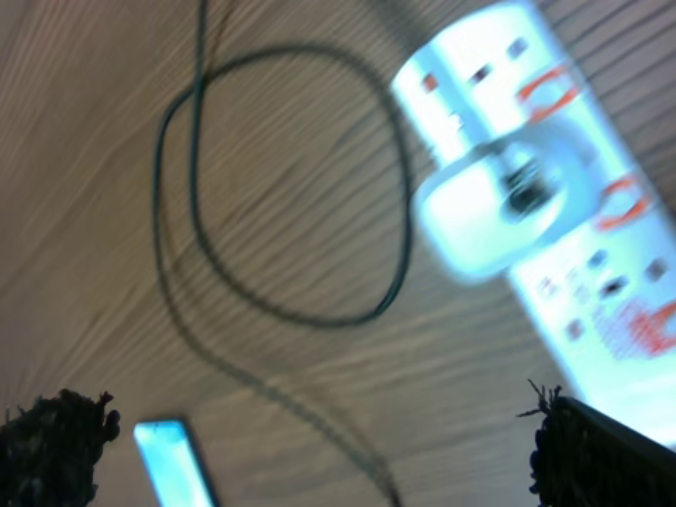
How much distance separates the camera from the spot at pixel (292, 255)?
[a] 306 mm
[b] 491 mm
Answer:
[a]
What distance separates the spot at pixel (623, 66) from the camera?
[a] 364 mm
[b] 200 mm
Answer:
[b]
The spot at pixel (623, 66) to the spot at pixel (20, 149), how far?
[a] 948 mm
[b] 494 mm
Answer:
[b]
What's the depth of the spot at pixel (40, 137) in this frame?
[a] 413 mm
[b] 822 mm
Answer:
[a]
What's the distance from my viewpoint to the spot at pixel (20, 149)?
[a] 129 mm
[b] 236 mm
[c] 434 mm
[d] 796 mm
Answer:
[c]
